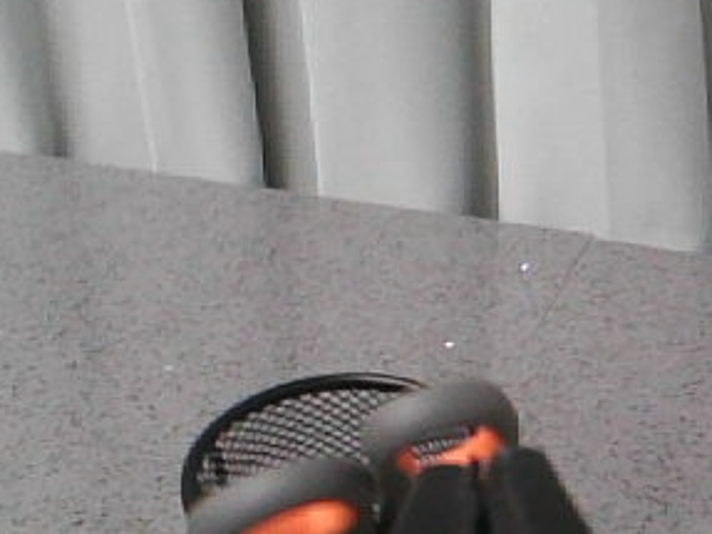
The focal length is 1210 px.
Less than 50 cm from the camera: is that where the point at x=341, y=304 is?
No.
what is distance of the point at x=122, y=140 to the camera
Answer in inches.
Around 32 in.
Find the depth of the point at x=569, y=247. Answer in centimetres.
Around 67 cm.
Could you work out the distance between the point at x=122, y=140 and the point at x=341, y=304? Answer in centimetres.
Around 26 cm.
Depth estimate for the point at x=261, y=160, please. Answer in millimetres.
Around 779 mm.
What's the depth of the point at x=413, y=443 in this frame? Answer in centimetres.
Around 26 cm.
